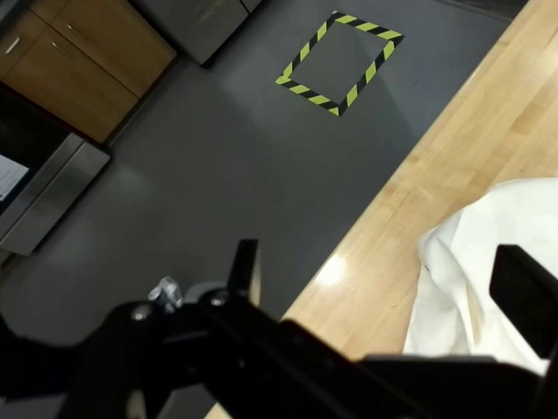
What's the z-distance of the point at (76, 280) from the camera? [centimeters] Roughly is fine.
238
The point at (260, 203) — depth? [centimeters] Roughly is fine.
196
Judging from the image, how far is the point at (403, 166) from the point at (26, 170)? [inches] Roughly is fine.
86
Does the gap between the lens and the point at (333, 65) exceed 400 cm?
Nope.
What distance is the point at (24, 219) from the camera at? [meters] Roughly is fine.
2.39
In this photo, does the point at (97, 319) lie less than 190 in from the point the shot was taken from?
Yep.
